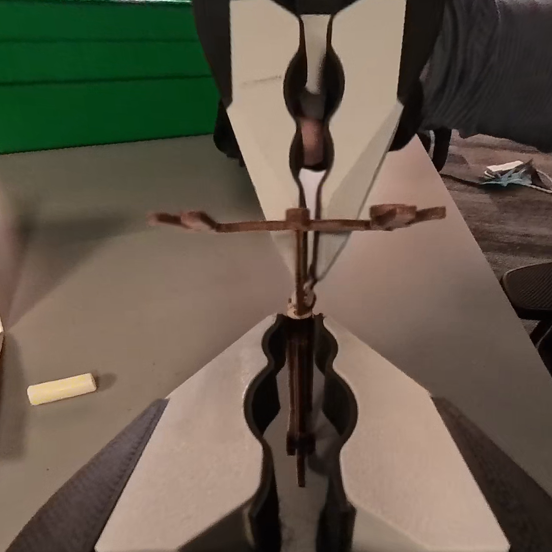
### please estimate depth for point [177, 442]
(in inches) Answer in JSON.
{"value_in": 3.1}

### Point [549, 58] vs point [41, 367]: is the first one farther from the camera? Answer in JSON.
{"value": true}

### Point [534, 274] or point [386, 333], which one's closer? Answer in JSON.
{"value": "point [386, 333]"}

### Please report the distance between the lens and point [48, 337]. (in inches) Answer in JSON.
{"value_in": 9.1}

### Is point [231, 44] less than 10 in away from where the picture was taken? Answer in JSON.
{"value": true}

